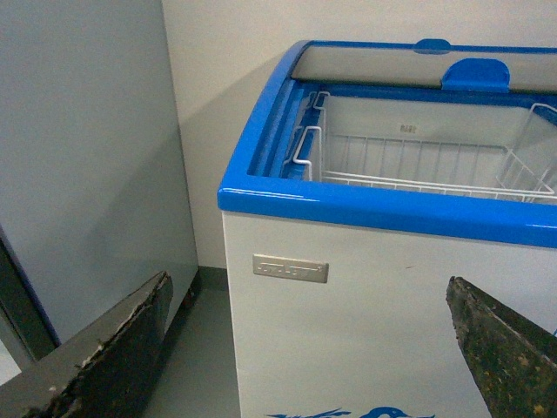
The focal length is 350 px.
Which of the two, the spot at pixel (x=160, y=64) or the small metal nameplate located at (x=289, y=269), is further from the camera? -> spot at pixel (x=160, y=64)
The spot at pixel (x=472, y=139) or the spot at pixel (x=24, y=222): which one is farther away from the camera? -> spot at pixel (x=472, y=139)
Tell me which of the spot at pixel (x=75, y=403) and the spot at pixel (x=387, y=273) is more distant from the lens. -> spot at pixel (x=387, y=273)
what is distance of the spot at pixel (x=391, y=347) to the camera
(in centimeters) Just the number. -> 36.2
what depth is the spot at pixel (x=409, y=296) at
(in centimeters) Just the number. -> 32.4
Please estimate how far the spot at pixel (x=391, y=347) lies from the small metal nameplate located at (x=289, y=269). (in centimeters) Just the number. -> 14.1
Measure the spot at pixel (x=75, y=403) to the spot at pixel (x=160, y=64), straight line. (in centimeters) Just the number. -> 83.3
